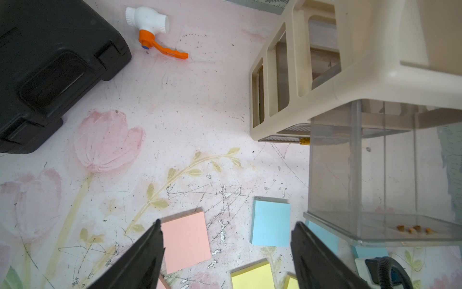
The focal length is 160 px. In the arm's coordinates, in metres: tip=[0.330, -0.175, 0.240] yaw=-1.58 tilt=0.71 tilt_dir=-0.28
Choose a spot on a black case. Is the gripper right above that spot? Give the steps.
Black case: at (63, 50)
Going straight down, the gripper lands at: (202, 194)
Gap right in the picture ≈ -0.215 m
Gap up in the picture ≈ 0.202 m
Picture right, in the arm's axes = (cos(yaw), sin(yaw)) = (cos(-1.58), sin(-1.58)) = (-0.009, -1.000)
Picture up, in the arm's axes = (-sin(yaw), cos(yaw)) = (1.000, -0.009)
Move = gap right × picture right + gap up × picture up = -0.215 × (-0.009, -1.000) + 0.202 × (1.000, -0.009) = (0.204, 0.213) m
Goal = tip + move = (0.330, -0.175) + (0.204, 0.213) = (0.534, 0.038) m
Distance to move = √(0.204² + 0.213²) = 0.295 m
Lined up (within 0.02 m)? 0.295 ≥ 0.02, so no
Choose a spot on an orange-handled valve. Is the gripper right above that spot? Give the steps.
Orange-handled valve: at (146, 37)
Going straight down, the gripper lands at: (202, 194)
Gap right in the picture ≈ -0.114 m
Gap up in the picture ≈ 0.272 m
Picture right, in the arm's axes = (cos(yaw), sin(yaw)) = (cos(-1.58), sin(-1.58)) = (-0.009, -1.000)
Picture up, in the arm's axes = (-sin(yaw), cos(yaw)) = (1.000, -0.009)
Move = gap right × picture right + gap up × picture up = -0.114 × (-0.009, -1.000) + 0.272 × (1.000, -0.009) = (0.273, 0.112) m
Goal = tip + move = (0.330, -0.175) + (0.273, 0.112) = (0.603, -0.063) m
Distance to move = √(0.273² + 0.112²) = 0.295 m
Lined up (within 0.02 m)? 0.295 ≥ 0.02, so no
